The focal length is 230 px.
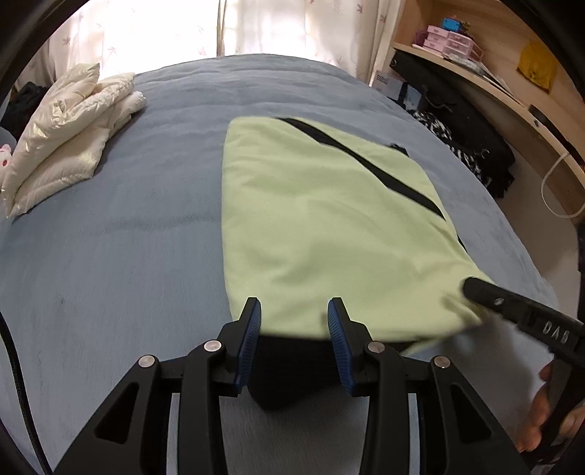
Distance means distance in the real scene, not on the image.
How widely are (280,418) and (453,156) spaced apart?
62.3 centimetres

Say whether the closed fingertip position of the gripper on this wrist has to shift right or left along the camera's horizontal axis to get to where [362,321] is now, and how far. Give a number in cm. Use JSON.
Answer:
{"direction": "right", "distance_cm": 4.8}

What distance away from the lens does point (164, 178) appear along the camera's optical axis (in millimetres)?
247

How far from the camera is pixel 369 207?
0.676 ft

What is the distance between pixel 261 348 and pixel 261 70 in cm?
82.5

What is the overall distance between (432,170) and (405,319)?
1.129ft

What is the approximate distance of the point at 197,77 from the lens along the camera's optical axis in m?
0.519

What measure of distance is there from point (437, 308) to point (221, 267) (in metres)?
0.190

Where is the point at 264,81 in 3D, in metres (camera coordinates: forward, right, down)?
(0.515, -0.078, -0.475)

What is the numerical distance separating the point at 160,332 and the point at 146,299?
33 mm

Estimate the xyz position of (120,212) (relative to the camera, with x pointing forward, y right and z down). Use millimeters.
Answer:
(209, -203, -41)

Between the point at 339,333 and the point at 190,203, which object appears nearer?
the point at 339,333

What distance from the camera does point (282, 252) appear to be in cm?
15.9

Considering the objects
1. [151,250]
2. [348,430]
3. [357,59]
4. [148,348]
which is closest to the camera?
[348,430]

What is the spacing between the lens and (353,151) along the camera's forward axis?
0.881 feet

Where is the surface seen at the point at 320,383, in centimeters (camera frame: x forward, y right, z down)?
(13.3, 2.0, 9.3)

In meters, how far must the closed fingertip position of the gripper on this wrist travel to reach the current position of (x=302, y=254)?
0.042

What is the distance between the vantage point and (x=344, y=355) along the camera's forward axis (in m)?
0.079

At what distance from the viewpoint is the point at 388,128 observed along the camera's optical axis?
17.06 inches

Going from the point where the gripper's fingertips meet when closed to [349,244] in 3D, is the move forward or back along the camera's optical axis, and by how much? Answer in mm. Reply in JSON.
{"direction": "forward", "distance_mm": 44}

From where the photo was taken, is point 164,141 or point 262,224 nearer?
point 262,224

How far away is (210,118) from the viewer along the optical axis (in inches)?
13.89

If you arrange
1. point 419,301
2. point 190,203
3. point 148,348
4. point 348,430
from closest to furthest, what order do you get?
point 348,430 < point 148,348 < point 419,301 < point 190,203

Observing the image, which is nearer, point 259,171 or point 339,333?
point 339,333

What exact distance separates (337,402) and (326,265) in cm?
10.1

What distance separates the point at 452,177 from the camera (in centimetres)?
35.6

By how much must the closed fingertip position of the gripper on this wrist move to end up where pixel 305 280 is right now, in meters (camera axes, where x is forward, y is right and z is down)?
(0.020, 0.010, -0.013)
